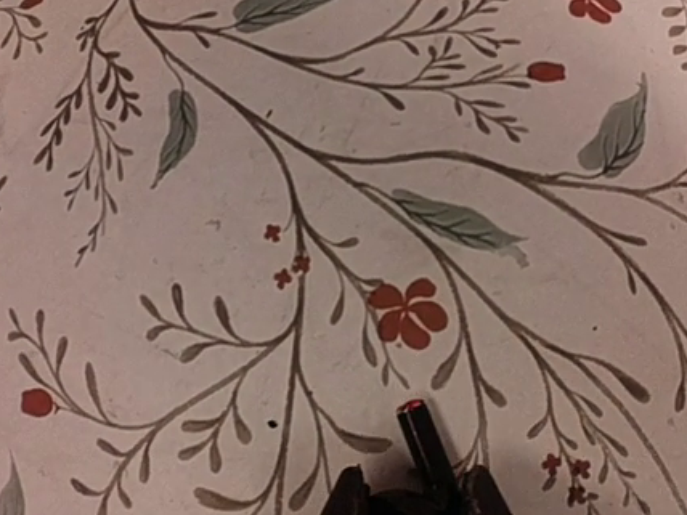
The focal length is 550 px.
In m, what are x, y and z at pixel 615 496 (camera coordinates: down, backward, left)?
(0.049, -0.093, -0.053)

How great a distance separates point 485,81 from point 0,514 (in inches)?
6.37

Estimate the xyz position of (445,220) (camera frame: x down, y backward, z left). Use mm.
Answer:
(-8, -114, -21)

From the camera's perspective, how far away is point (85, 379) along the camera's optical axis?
0.383 ft

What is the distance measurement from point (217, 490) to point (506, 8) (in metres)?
0.133

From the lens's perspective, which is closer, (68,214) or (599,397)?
(599,397)

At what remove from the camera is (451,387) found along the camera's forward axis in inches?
4.12

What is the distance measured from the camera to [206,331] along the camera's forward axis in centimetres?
11.5

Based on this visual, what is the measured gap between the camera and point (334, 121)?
0.408 feet

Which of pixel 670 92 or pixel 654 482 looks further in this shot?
pixel 670 92

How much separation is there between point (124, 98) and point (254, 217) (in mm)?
54

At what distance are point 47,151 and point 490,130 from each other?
11.7 cm

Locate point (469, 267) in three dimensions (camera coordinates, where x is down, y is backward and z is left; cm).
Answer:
(0.2, -11.0, -2.6)

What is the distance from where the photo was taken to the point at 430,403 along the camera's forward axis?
10.5cm

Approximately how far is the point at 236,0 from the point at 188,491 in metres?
0.125

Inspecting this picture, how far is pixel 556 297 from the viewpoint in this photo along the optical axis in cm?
10.6

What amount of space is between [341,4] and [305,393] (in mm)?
97

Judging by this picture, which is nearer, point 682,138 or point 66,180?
point 682,138

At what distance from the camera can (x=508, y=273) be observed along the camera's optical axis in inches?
4.29

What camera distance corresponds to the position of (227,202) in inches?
4.83

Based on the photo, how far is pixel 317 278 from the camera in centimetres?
11.5
